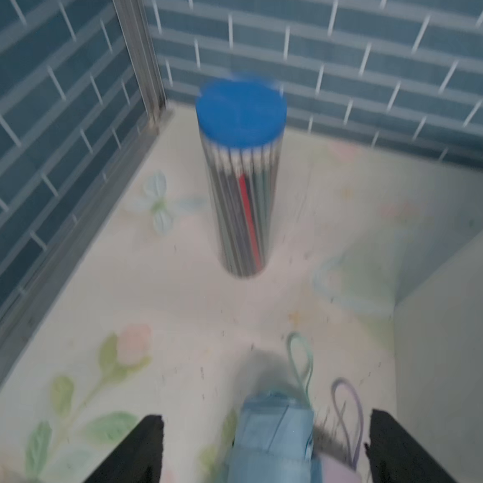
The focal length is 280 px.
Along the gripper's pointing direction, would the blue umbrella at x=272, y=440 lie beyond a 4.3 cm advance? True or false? True.
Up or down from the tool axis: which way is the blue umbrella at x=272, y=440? Down.
